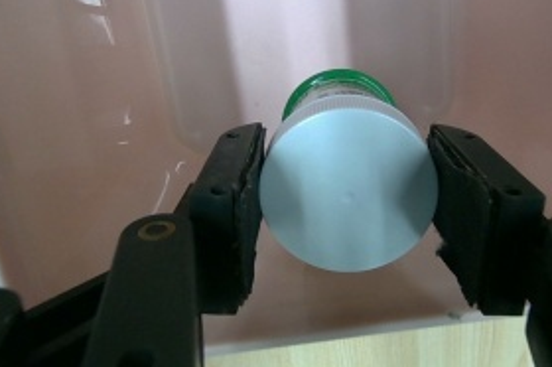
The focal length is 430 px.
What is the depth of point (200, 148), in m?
0.216
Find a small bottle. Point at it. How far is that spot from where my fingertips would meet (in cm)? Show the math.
Where the fingertips would meet: pixel (342, 154), depth: about 11.2 cm
Small bottle: pixel (347, 178), depth: about 8.7 cm
Forward = object depth - fingertip depth = 8.7 - 11.2 = -2.5 cm
Right of the fingertips: about -0.1 cm
Down from the fingertips: about 0.3 cm
Distance = sqrt(forward^2 + right^2 + down^2) = sqrt((-2.5)^2 + (-0.1)^2 + 0.3^2) = 2.5 cm
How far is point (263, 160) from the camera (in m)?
0.096
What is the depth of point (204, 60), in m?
0.206
